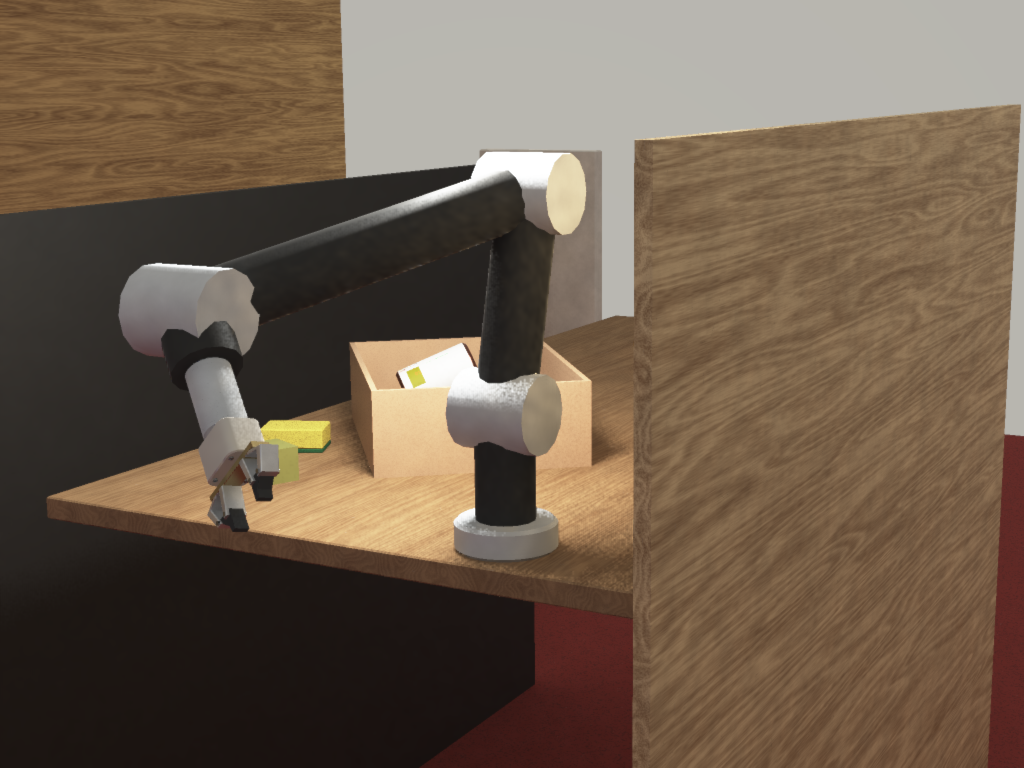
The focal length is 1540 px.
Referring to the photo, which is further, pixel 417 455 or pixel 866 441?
pixel 866 441

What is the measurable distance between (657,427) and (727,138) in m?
0.34

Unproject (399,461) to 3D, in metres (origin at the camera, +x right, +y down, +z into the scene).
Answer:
(-0.152, 0.104, 2.073)

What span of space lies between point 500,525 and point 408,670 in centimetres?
160.5

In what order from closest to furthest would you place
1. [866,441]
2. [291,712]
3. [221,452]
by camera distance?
[221,452] < [866,441] < [291,712]

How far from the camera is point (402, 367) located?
244.9 centimetres

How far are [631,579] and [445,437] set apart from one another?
19.97 inches

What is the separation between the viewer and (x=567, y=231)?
1.71m

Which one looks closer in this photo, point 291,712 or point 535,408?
point 535,408

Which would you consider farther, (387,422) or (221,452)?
(387,422)

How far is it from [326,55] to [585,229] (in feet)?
11.94

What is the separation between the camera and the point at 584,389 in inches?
82.68

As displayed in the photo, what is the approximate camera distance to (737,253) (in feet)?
5.62

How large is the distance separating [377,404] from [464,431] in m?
0.37

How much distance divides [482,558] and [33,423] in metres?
0.89

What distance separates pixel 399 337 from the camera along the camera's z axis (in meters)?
3.11

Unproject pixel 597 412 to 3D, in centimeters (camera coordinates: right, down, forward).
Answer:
(13.7, 4.6, 246.5)

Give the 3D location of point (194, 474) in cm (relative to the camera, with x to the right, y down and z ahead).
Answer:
(-43.5, 12.4, 210.6)

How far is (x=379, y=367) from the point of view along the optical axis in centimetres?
244.3

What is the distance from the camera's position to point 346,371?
295.6 centimetres

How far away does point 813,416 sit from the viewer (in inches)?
78.81

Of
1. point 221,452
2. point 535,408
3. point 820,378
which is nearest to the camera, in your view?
point 221,452

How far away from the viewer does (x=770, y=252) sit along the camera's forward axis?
1806 mm
